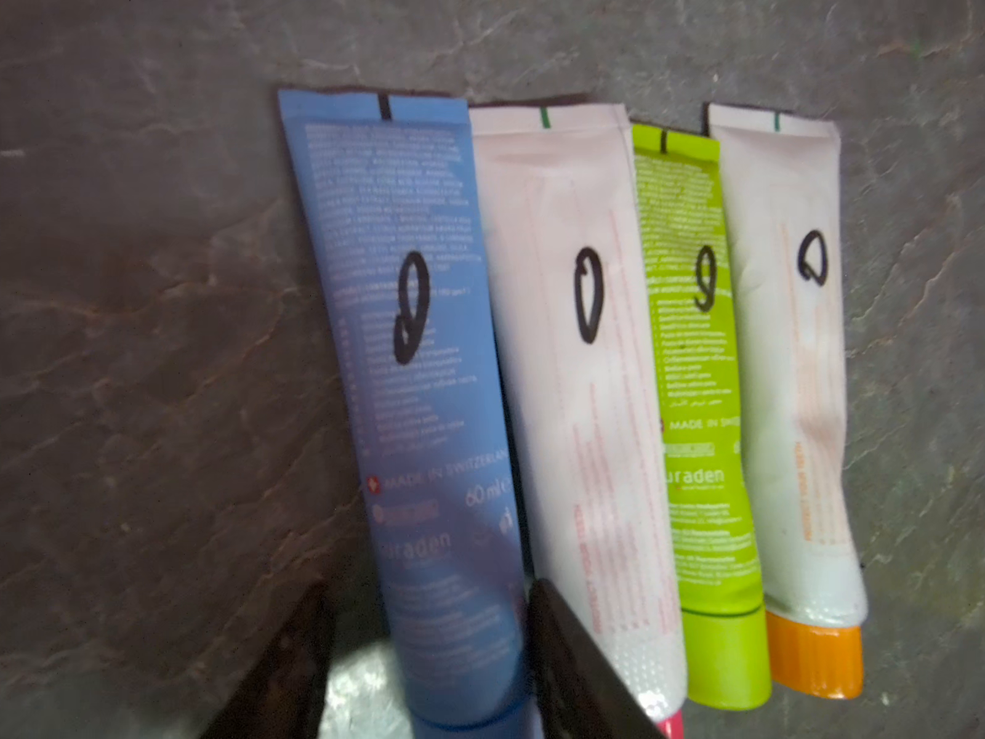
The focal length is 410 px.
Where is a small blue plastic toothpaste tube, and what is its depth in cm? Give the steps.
Location: (383, 162)
Edge pixels: (350, 421), (500, 400)
Apparent size = √((500 − 350)² + (421 − 400)²) = 151 px
Real size ≈ 3.4 cm
Depth = focal length × real size / apparent size = 410 × 3.4 / 151 = 9.2 cm
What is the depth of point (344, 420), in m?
0.100
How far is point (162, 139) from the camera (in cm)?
8.8
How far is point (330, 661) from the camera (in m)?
0.092
